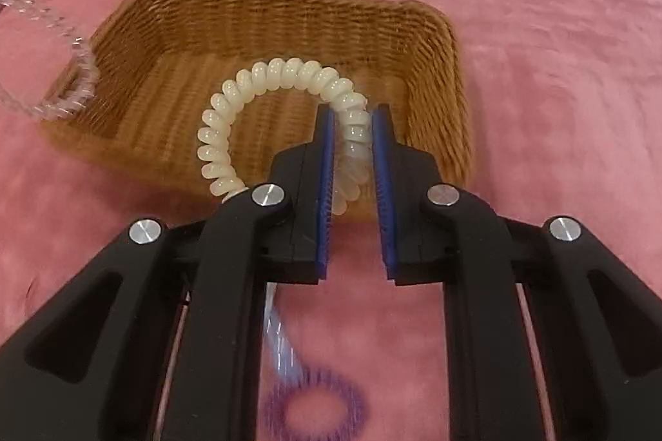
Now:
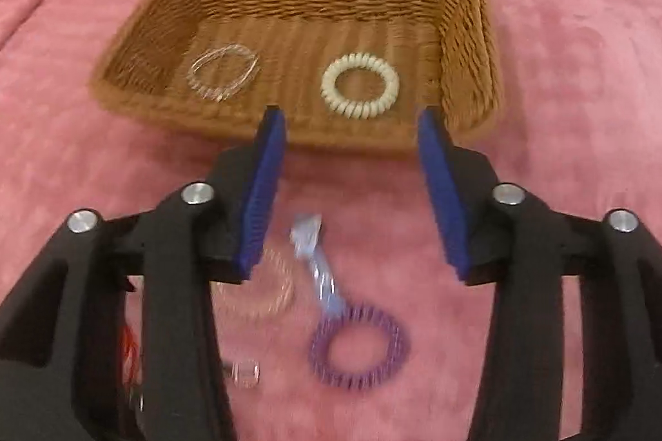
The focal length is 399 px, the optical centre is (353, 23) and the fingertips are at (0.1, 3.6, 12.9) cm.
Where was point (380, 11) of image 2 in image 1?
[346, 61]
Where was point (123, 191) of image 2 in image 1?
[70, 230]
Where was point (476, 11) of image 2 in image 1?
[449, 70]
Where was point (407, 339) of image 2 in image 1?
[368, 404]
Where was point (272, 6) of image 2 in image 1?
[234, 45]
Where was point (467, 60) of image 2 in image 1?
[436, 122]
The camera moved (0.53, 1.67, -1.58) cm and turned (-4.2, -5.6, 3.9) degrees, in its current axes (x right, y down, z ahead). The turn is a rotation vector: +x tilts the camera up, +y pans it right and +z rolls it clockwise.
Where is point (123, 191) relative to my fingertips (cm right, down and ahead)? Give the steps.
Match in image 1: (70, 230)
Lens distortion: too large to triangulate
Depth by eye ≈ 24.6 cm
Right of the camera ≈ -17.5 cm
Down from the camera ≈ 12.8 cm
Offset = (right, down, depth) - fingertips = (-17.5, 12.8, 24.6) - (0.1, 3.6, 12.9) = (-17.6, 9.2, 11.7) cm
If I closed now, would that point be between the fingertips? no
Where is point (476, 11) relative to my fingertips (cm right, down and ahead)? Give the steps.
Match in image 1: (449, 70)
Lens distortion: too large to triangulate
Depth by eye ≈ 27.8 cm
Right of the camera ≈ 8.8 cm
Down from the camera ≈ -0.9 cm
Offset = (right, down, depth) - fingertips = (8.8, -0.9, 27.8) - (0.1, 3.6, 12.9) = (8.7, -4.5, 14.9) cm
If I closed now, would that point be between the fingertips? no
